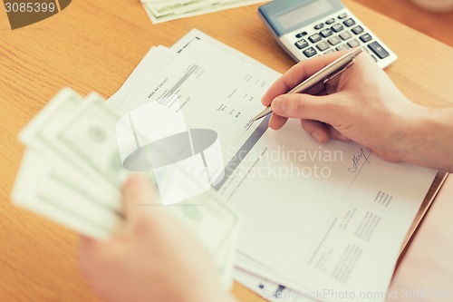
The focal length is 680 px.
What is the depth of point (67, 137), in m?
0.50
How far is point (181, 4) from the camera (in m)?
0.75
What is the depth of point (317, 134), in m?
0.64
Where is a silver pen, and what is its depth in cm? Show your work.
Position in the image: (320, 76)
Edge pixels: (253, 120), (361, 51)
Size in the image = sqrt((361 - 253)**2 + (120 - 51)**2) = 128 px
True size ~ 12.0 cm
Depth = focal length * true size / size in the image = 680 * 12.0 / 128 = 63.8 cm
